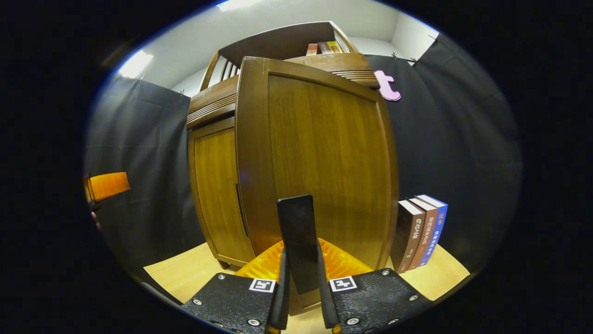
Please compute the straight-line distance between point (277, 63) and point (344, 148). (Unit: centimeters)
18.2 cm

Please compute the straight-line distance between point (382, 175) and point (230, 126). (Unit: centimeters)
39.6 cm

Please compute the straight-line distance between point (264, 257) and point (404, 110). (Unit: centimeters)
103.4 cm

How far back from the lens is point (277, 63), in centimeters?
16.3 cm

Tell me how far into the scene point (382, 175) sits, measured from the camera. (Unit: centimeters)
25.4 cm

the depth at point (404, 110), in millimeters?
673 mm

